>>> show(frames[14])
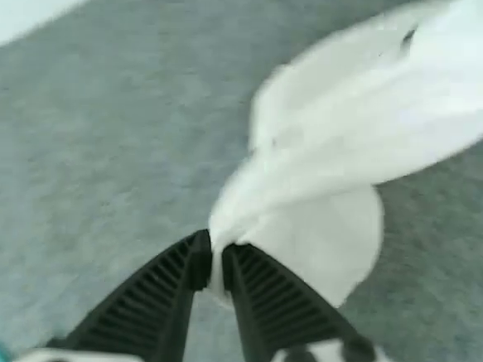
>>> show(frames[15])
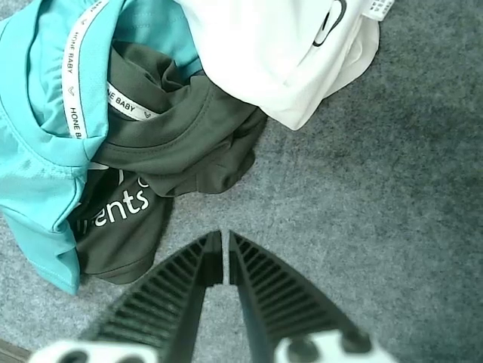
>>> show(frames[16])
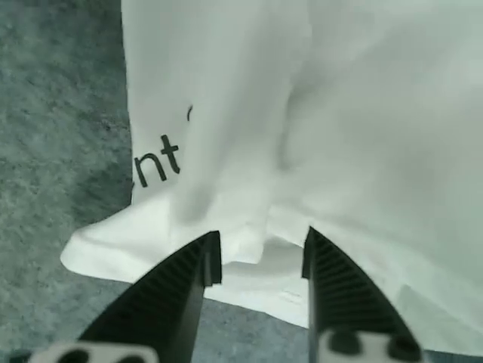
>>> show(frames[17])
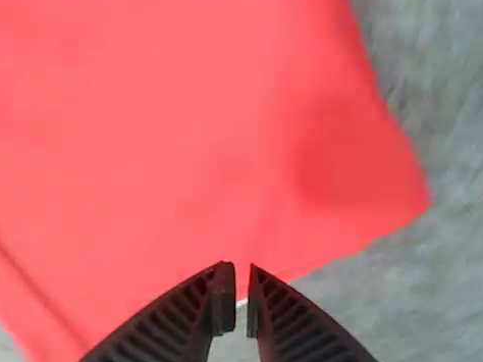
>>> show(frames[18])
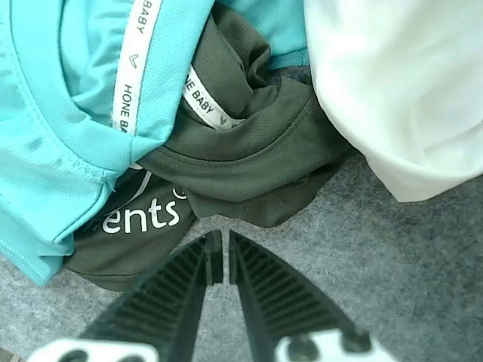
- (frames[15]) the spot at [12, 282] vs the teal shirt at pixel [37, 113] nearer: the teal shirt at pixel [37, 113]
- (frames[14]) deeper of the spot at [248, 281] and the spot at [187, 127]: the spot at [187, 127]
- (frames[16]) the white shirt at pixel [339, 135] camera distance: 6.1 in
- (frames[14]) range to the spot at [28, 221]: 13.6 in
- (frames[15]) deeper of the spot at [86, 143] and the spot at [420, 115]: the spot at [420, 115]
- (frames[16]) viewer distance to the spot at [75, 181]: 6.4 in
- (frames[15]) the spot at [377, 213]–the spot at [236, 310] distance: 5.2 in
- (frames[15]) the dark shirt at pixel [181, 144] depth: 9.1 in
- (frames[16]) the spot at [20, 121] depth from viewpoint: 6.0 in
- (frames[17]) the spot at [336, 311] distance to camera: 7.6 in
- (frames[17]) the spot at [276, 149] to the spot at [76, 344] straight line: 4.9 in
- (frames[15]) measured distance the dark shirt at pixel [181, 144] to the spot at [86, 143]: 2.3 in
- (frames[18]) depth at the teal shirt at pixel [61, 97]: 5.4 in
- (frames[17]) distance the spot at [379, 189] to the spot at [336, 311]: 2.3 in
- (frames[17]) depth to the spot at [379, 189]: 6.9 in
